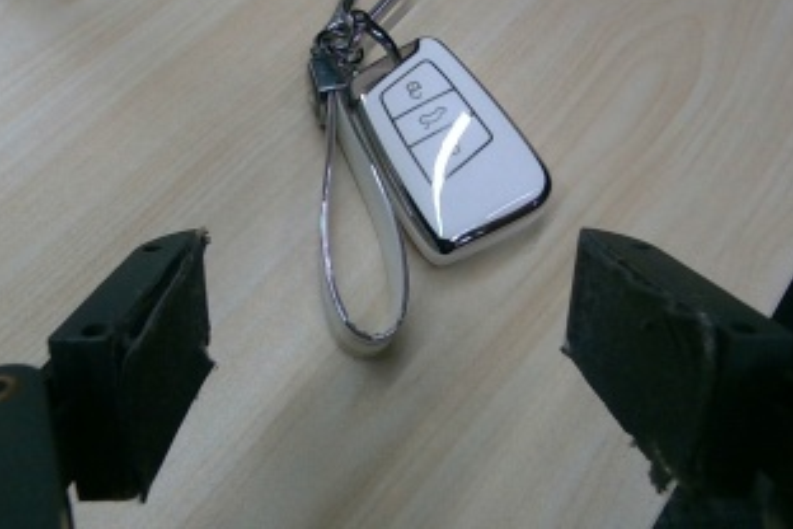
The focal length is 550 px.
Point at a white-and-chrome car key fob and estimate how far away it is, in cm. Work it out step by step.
Position in the image: (458, 166)
Edges: (386, 181), (505, 112)
Size in the image = √((505 − 386)² + (181 − 112)²) = 138 px
Actual size ≈ 3.9 cm
Distance from the camera = focal length × actual size / size in the image = 550 × 3.9 / 138 = 15.5 cm
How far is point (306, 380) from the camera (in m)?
0.14
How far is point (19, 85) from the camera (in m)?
0.19
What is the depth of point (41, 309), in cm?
15.0
